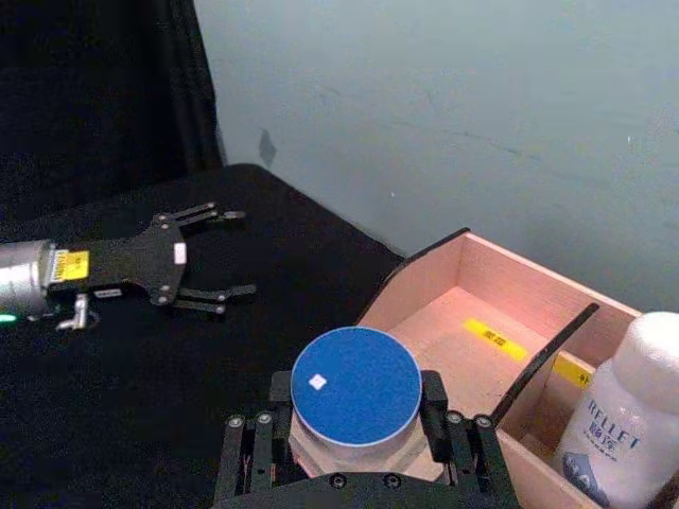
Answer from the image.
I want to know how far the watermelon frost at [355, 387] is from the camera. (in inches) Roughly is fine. Around 6 inches.
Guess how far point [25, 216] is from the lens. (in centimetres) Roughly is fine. Around 75 centimetres.
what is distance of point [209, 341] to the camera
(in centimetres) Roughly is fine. Around 44 centimetres.
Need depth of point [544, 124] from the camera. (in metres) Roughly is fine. Around 0.34 metres.
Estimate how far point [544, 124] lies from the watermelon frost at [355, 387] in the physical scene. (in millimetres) Around 294 millimetres.
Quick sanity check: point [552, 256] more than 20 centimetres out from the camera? Yes.
